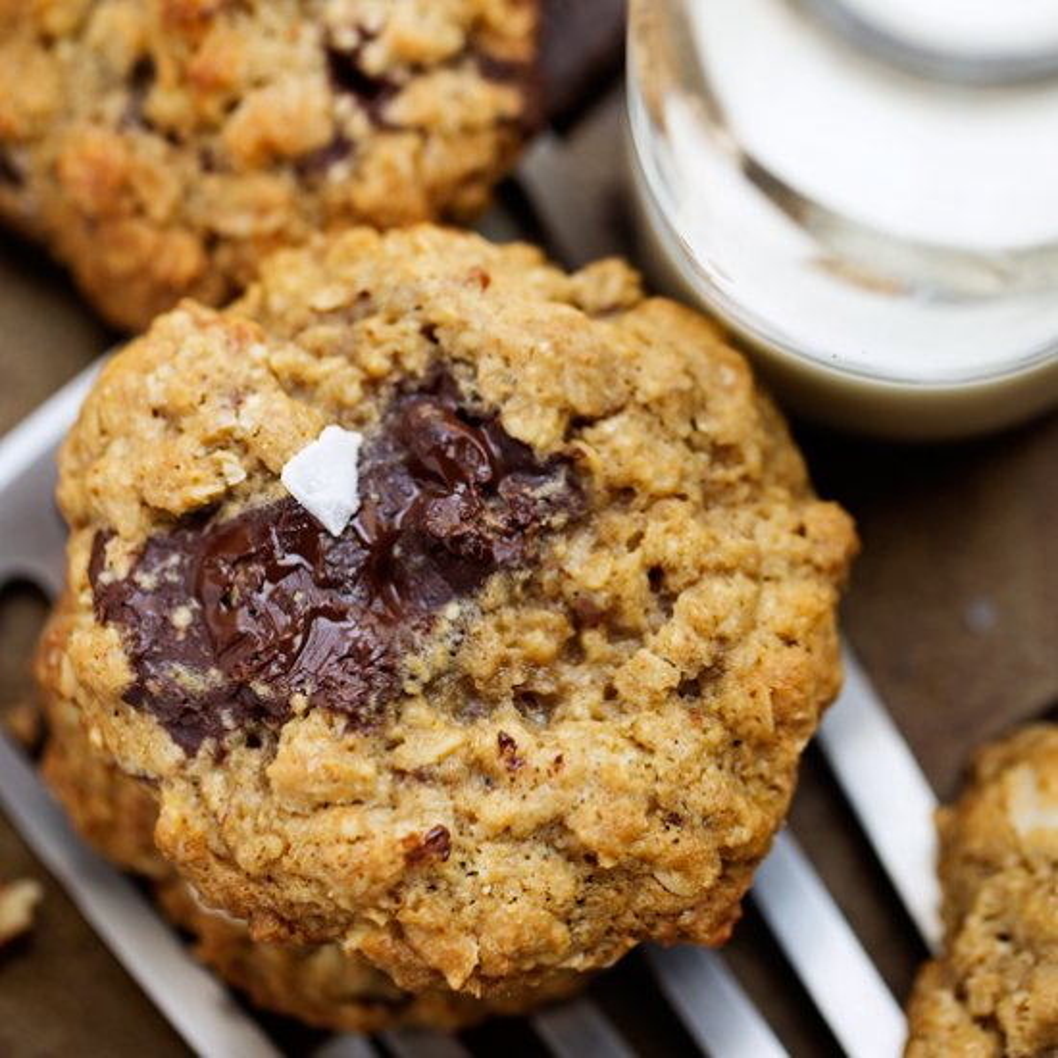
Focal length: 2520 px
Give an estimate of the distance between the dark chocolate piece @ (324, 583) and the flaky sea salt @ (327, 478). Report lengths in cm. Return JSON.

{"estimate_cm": 1.0}

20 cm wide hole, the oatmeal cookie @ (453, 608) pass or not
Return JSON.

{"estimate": true}

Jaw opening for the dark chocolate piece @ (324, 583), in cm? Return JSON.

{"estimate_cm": 2.1}

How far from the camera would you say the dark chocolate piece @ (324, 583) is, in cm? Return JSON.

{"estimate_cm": 23.2}

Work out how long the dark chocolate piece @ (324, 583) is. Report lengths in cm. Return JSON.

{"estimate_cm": 4.5}

